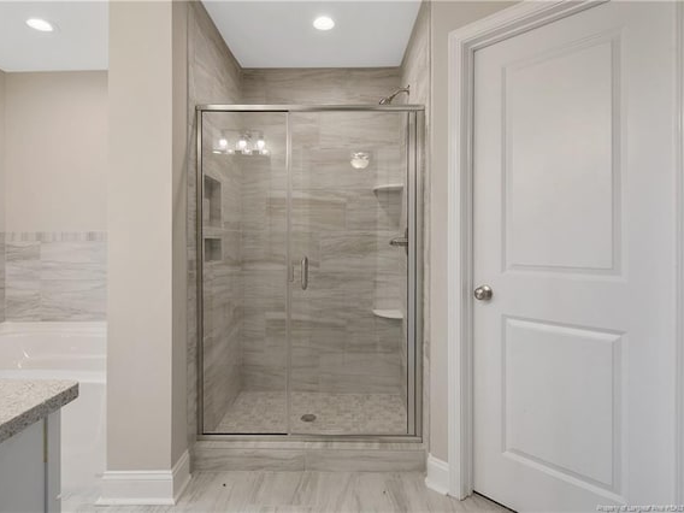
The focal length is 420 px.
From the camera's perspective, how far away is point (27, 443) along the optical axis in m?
0.66

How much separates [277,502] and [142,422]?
69cm

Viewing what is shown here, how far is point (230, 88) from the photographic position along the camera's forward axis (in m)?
2.86

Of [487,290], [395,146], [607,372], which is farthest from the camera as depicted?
[395,146]

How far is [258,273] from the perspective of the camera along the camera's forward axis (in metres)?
2.32

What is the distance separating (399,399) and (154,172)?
5.43 ft

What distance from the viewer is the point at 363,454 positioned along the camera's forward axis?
6.94ft

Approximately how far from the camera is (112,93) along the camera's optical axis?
1.85 m

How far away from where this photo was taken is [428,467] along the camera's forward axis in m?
2.00

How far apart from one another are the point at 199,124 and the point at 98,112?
128 centimetres

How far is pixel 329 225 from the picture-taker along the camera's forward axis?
2.28 m

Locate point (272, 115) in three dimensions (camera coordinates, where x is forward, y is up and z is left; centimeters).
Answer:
(224, 75, 37)

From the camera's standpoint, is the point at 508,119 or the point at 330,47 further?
the point at 330,47

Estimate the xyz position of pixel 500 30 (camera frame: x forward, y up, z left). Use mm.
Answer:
(1719, 916, -642)

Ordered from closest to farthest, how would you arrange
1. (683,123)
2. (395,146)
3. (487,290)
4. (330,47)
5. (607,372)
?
(683,123) → (607,372) → (487,290) → (395,146) → (330,47)

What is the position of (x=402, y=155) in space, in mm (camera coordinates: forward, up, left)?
(2241, 532, -321)

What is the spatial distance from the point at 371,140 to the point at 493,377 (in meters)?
1.32

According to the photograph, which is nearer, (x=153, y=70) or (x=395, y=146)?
(x=153, y=70)

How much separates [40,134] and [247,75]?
1.50 metres

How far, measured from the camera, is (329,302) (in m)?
2.32

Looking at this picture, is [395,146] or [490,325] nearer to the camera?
[490,325]

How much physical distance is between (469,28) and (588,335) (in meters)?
1.33

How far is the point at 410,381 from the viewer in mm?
2220
